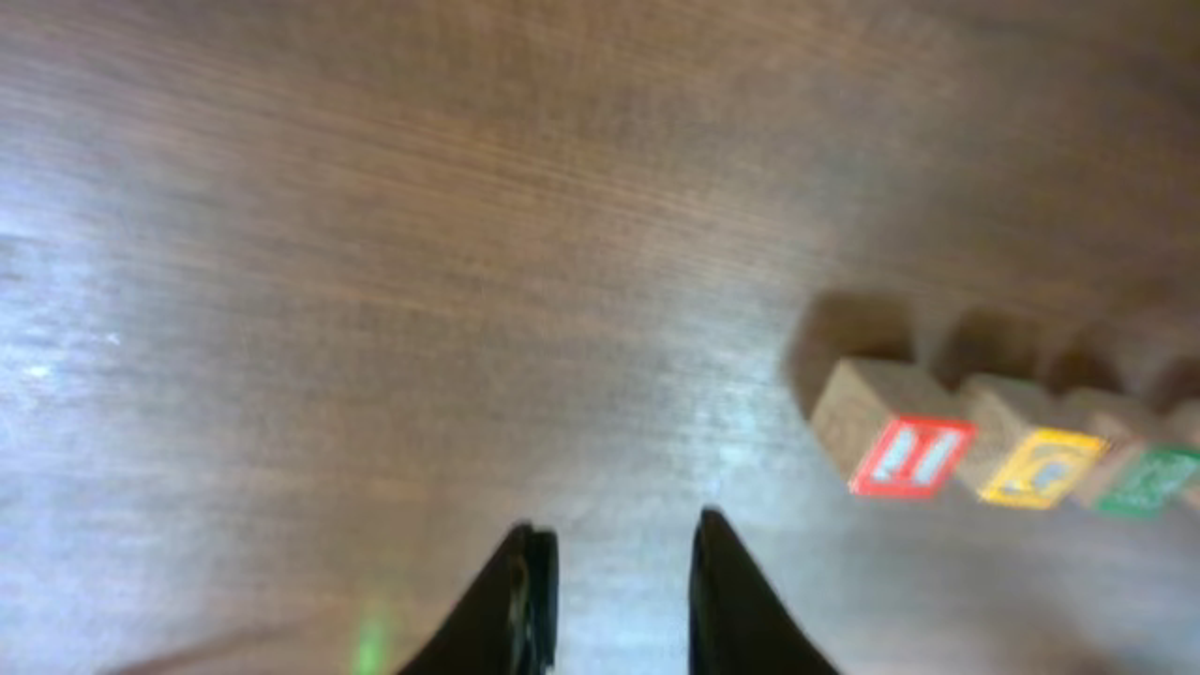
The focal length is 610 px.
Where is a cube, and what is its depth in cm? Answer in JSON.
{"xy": [1148, 465], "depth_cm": 19.7}
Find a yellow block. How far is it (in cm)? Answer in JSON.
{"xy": [1052, 460], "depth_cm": 18.8}
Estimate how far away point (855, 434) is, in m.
0.184
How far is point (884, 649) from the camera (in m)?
0.293
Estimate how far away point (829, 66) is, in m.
0.146
